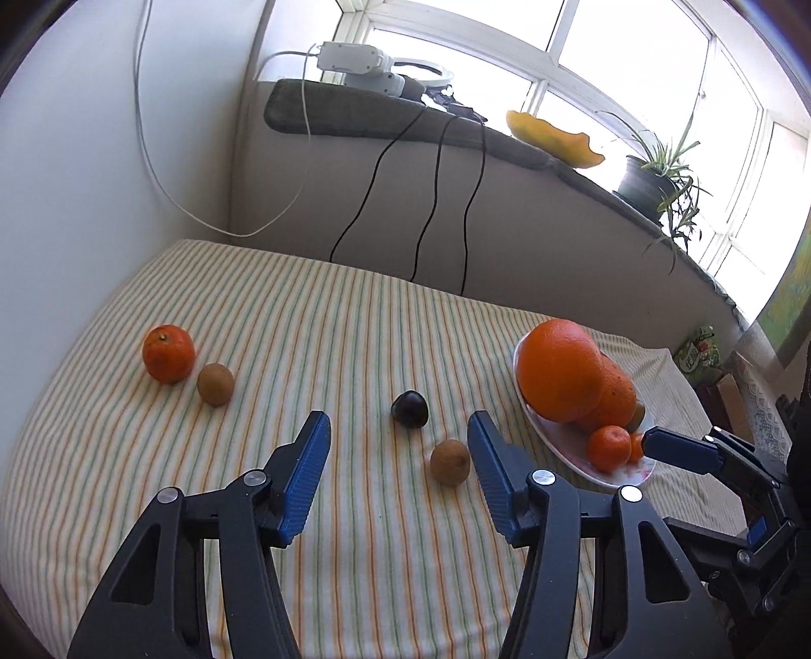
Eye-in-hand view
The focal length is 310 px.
Which way does the melon rind need to move relative to the camera to reach the mandarin, farther or closer? Answer in JSON.
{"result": "closer"}
So in this shot, is the kiwi right or left of the mandarin? Answer in JSON.
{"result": "right"}
The melon rind is where the striped cloth @ (355, 330) has to end up. Which way does it move, left or right? Answer in JSON.
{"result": "right"}
Someone wants to drag the dark plum to the melon rind. Do they drag it right or left in the picture? Answer in JSON.
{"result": "right"}
